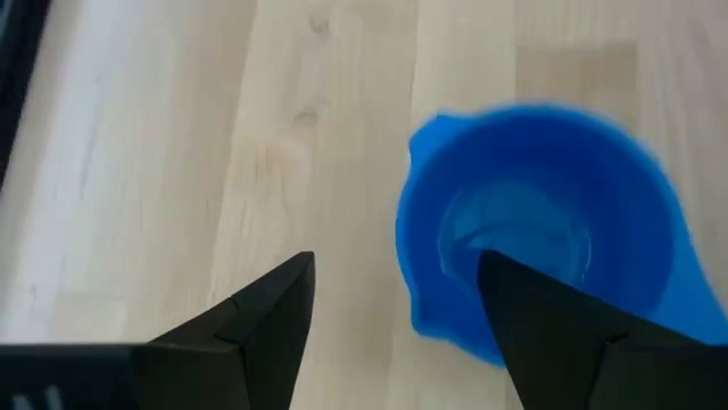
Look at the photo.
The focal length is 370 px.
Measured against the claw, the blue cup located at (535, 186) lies right.
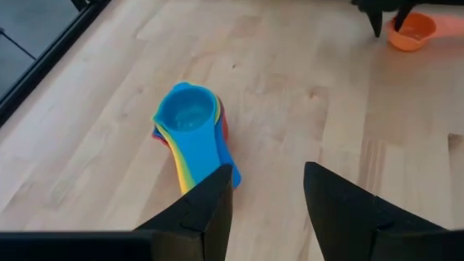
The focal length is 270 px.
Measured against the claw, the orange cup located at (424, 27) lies right.
